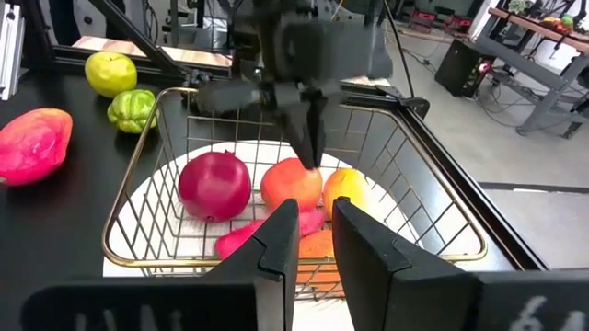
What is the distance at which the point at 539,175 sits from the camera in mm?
2279

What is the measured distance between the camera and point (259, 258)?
0.06m

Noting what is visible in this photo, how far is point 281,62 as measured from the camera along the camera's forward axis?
24.4 centimetres

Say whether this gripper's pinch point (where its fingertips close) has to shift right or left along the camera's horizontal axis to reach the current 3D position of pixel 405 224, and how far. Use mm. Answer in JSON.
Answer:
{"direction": "right", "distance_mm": 142}

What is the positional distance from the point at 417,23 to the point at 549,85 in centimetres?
273.2

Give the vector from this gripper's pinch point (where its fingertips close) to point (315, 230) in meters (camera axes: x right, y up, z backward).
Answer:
(0.014, -0.055, -0.218)

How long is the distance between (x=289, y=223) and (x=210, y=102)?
158 millimetres

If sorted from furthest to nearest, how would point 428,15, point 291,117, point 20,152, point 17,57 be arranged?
1. point 428,15
2. point 17,57
3. point 20,152
4. point 291,117

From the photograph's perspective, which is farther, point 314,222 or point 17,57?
point 17,57

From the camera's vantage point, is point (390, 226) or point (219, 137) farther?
point (219, 137)

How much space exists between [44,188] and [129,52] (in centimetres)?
39.4

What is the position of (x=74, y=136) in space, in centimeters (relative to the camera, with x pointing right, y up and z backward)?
(-30.7, 3.7, -41.7)

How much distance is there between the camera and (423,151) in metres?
0.58

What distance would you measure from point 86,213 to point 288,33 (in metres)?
0.29

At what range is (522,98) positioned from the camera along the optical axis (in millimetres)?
3300

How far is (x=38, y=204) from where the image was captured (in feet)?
1.06

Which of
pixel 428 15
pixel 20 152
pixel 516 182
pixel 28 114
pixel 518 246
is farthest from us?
pixel 428 15

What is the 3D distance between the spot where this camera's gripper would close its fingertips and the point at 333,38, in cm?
13.6

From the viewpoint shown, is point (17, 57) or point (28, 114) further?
point (17, 57)

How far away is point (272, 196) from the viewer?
339 millimetres

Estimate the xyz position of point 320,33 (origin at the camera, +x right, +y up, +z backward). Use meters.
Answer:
(0.019, 0.089, -0.206)

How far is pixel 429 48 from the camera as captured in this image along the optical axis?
13.879 ft

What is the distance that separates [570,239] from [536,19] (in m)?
2.20

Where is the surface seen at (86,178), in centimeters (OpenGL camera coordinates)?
(-25.2, -2.0, -36.4)

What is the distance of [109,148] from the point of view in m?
0.41

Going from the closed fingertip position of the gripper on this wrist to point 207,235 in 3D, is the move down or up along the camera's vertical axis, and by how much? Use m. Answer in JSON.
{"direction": "down", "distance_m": 0.063}

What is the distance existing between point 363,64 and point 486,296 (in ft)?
0.67
